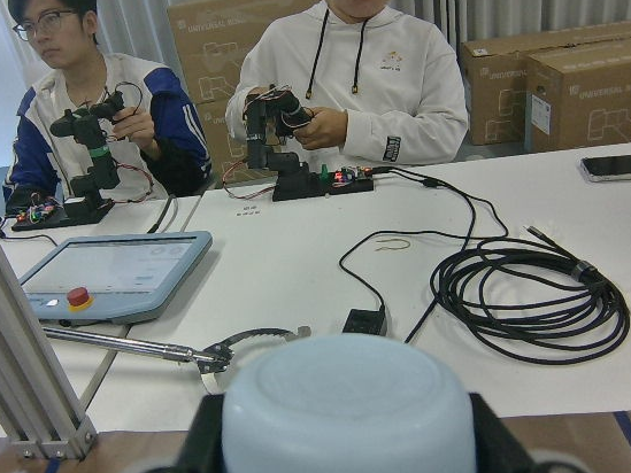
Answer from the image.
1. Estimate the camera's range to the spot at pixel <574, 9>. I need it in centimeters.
297.9 centimeters
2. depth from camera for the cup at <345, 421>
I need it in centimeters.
11.1 centimeters
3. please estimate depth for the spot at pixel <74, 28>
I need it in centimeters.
128.0 centimeters
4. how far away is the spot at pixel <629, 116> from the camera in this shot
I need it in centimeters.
241.0 centimeters
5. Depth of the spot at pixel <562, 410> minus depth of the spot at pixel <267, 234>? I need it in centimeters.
-39.1 centimeters
